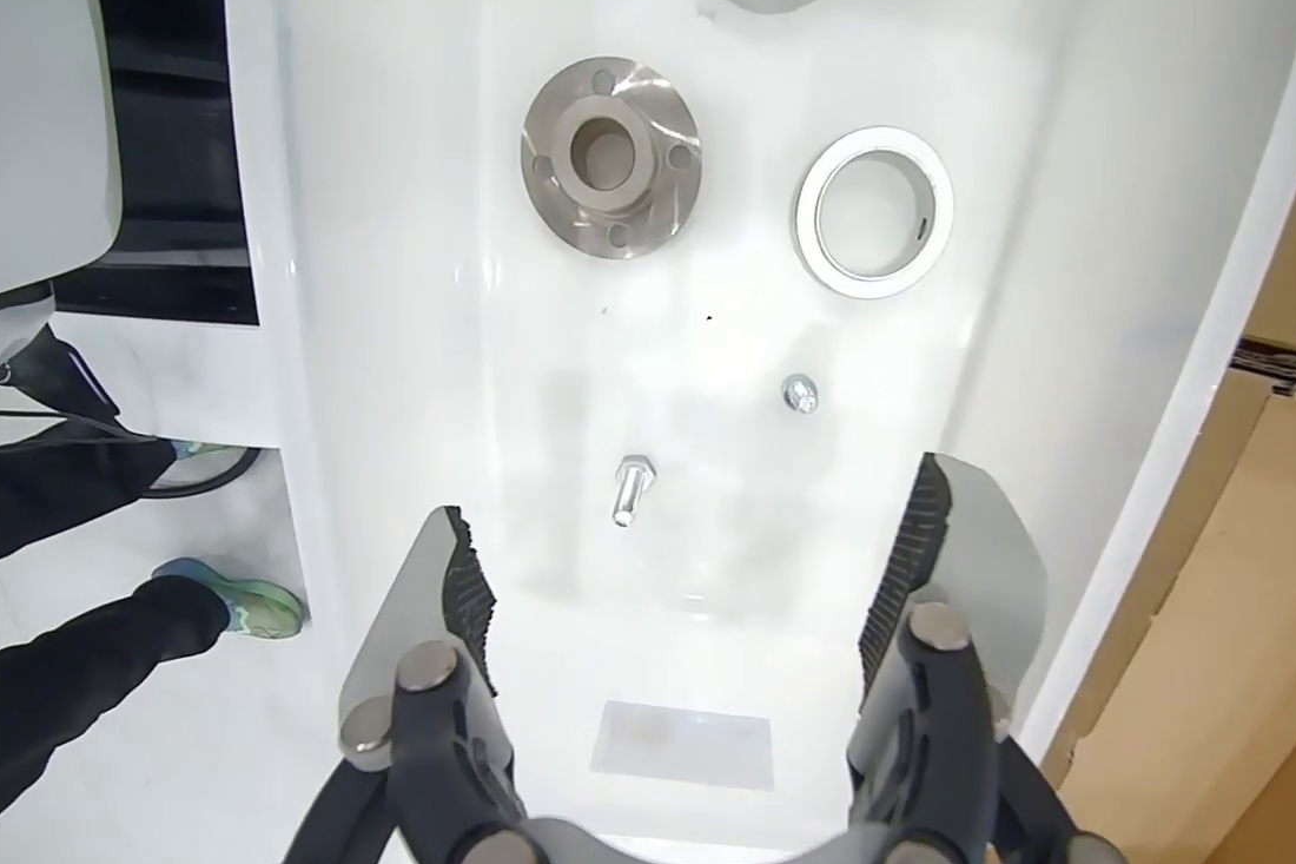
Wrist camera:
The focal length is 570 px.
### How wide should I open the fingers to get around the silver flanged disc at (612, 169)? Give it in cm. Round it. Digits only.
5

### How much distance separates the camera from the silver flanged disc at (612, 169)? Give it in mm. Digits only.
167

